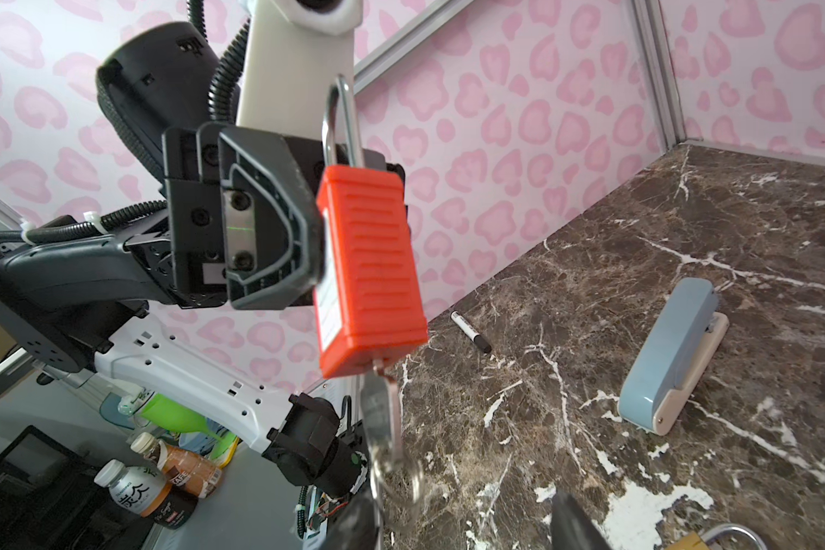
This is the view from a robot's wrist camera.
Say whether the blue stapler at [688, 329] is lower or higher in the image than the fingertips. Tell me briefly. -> In the image, the blue stapler at [688, 329] appears higher than the fingertips.
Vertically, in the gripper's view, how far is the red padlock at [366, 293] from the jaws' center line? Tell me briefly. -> A correction of 5.2 cm up.
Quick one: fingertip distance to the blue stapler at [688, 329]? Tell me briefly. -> Something like 33.5 cm.
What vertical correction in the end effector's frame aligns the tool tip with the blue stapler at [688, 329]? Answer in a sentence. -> The gripper should go 8.6 cm down.
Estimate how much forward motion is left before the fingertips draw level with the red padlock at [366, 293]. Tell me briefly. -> About 1.6 cm.
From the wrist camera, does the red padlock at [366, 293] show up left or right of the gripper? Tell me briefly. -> Confirmed: left.
